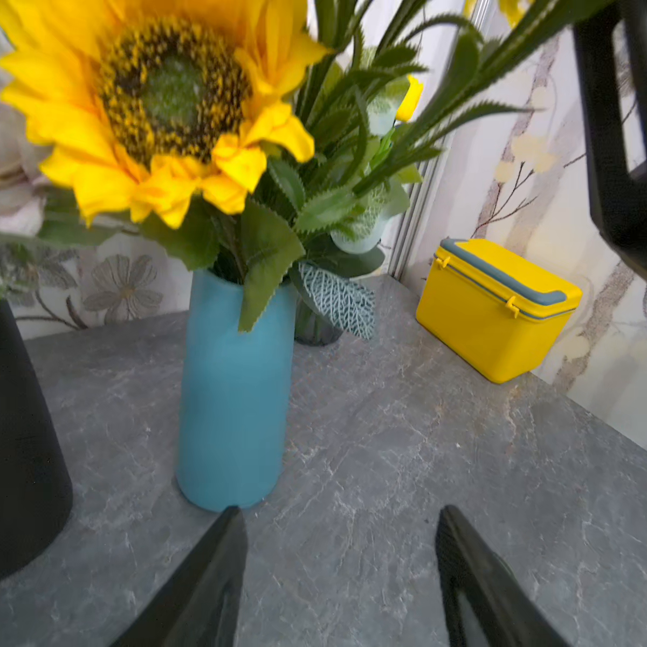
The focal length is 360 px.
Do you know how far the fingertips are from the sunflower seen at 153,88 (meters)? 0.136 meters
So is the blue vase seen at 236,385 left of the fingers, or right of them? left
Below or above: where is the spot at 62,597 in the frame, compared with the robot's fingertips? below
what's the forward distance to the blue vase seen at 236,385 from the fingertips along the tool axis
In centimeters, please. 15.1 centimeters
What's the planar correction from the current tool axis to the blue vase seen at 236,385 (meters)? left: 0.072 meters, then down: 0.069 meters
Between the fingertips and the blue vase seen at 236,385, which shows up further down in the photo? the fingertips
